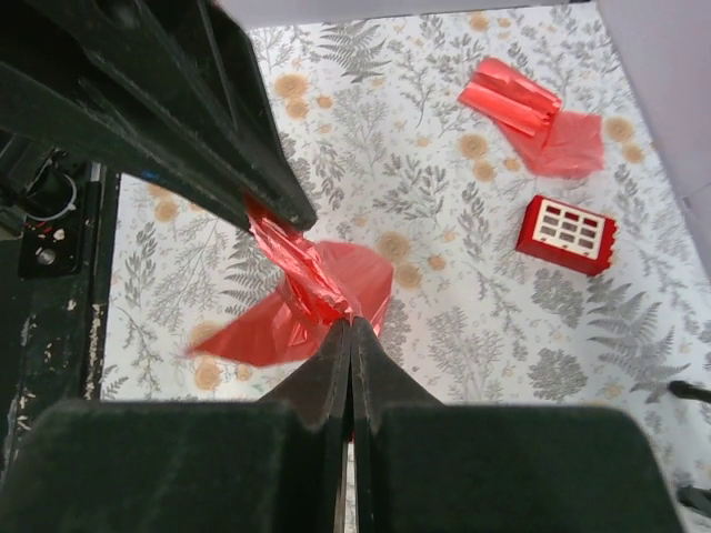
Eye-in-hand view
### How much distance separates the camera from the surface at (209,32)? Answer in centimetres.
Depth: 13.8 centimetres.

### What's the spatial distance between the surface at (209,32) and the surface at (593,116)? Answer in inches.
Best guess: 23.1 inches.

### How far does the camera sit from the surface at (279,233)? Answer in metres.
Approximately 0.145 metres.

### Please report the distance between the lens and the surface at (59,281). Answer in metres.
Close to 0.512 metres.

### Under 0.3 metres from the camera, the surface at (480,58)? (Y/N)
N

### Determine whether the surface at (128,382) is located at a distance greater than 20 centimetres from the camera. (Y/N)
Y

